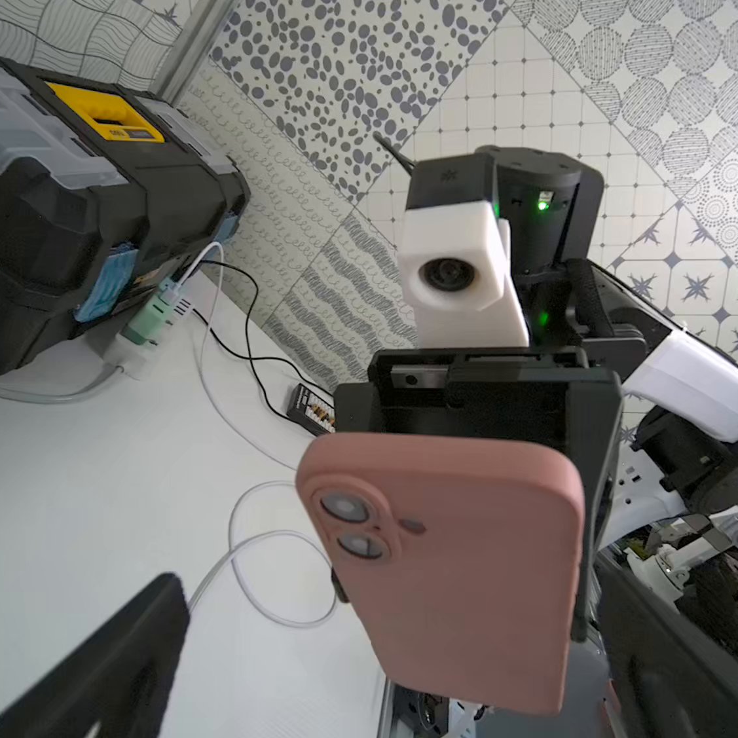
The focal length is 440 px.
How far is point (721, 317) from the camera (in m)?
0.70
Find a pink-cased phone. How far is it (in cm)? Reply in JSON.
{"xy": [448, 521], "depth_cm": 11.2}
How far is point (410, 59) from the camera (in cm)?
66.6
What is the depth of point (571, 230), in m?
0.25
